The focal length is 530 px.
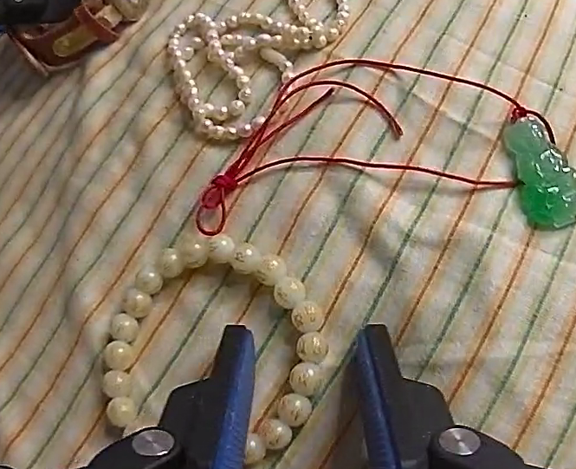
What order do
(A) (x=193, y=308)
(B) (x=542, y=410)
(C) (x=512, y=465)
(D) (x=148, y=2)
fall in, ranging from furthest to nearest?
(D) (x=148, y=2), (A) (x=193, y=308), (B) (x=542, y=410), (C) (x=512, y=465)

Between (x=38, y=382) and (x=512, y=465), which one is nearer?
(x=512, y=465)

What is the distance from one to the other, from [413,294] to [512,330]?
2.5cm

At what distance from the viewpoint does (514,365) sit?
0.112 metres

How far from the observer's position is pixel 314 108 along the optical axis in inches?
5.80

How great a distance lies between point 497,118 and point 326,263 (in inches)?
2.40

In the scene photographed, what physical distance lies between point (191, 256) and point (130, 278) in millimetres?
21

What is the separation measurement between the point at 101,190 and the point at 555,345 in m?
0.133

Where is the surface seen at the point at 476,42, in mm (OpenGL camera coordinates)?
(56, 56, -144)

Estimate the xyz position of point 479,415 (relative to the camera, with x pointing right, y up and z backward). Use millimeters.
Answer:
(43, -41, -110)

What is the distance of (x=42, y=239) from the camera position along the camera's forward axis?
156 mm

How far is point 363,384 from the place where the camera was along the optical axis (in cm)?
10.3

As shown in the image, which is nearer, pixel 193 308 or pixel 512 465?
pixel 512 465

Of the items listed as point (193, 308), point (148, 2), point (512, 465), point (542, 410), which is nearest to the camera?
point (512, 465)

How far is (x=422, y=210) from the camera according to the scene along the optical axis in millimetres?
130

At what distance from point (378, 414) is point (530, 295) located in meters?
0.053

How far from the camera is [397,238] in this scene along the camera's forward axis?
0.423 ft

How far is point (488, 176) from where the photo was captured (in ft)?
0.424

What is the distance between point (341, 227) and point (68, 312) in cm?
8.1

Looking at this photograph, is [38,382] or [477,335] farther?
[38,382]

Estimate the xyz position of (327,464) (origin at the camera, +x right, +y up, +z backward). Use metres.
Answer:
(0.009, -0.053, -0.115)

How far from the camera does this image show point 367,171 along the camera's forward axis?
0.137 m

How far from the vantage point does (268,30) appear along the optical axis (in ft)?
0.532
